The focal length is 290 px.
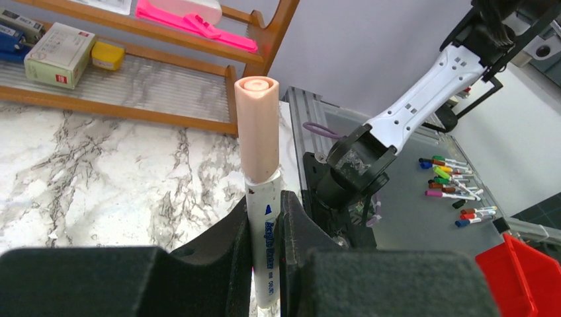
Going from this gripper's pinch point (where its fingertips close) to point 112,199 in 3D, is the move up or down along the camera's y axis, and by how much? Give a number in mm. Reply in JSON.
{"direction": "down", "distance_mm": 28}

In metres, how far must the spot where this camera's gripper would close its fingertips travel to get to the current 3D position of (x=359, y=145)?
0.276

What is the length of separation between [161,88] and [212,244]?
0.495 m

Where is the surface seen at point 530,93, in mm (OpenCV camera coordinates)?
(1789, -496, 2049)

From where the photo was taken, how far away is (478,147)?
2.312 metres

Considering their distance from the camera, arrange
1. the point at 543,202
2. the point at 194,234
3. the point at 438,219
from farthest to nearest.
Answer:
the point at 543,202 > the point at 438,219 > the point at 194,234

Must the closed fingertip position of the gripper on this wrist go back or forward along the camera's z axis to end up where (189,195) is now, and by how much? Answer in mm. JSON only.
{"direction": "forward", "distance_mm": 250}

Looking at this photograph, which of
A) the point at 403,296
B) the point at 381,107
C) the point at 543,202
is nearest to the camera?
the point at 403,296

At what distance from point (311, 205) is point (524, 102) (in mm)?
2398

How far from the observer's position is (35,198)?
0.316m

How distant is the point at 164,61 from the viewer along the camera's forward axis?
0.551 m

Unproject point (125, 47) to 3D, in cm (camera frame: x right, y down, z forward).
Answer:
(-28.0, -20.3, 50.4)

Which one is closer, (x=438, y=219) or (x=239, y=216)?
(x=239, y=216)

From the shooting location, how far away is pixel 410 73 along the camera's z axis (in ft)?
2.287

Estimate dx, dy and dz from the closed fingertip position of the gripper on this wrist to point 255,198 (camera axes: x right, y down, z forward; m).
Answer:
(-0.002, -0.006, -0.051)

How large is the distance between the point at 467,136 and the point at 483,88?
3.054 feet

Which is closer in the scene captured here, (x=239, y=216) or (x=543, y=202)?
(x=239, y=216)

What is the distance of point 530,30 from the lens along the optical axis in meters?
0.372

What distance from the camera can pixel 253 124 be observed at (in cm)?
8.1

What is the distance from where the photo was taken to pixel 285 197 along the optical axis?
13.0cm

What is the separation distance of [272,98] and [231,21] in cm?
44.6

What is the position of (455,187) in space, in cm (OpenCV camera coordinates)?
(41.6, 6.1, 68.7)

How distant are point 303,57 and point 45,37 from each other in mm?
456

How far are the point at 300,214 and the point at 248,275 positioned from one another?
2.8cm

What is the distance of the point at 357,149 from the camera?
0.396 metres

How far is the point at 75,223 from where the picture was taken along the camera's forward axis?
0.317 meters

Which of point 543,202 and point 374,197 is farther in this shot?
point 543,202
